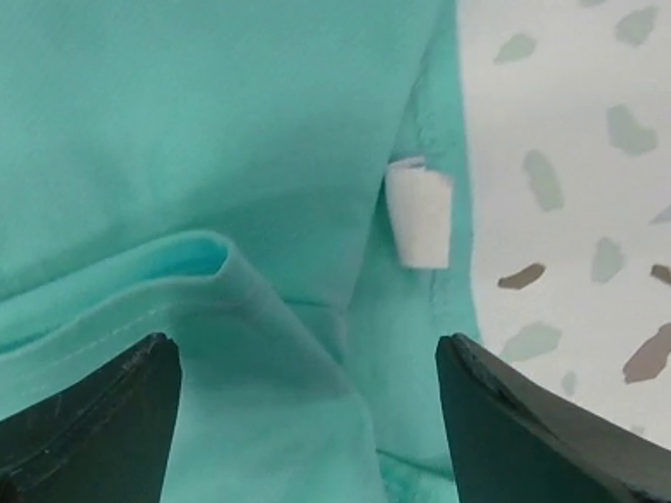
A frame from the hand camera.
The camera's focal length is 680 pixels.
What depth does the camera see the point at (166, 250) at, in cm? 16.9
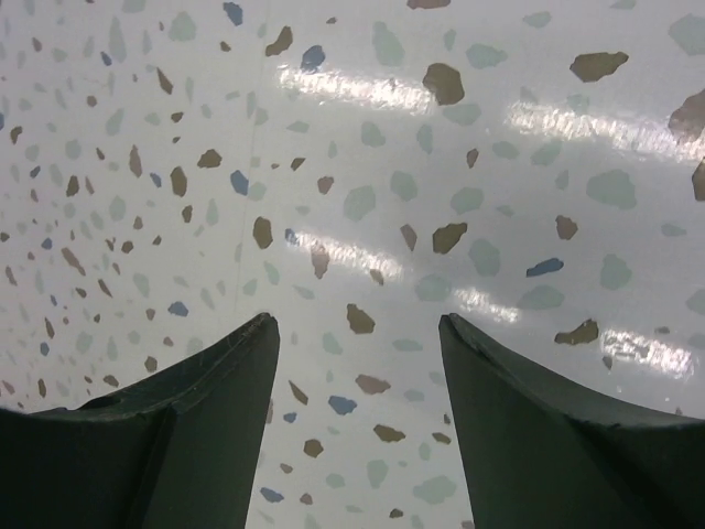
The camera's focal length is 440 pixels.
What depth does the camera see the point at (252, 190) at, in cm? 25.3
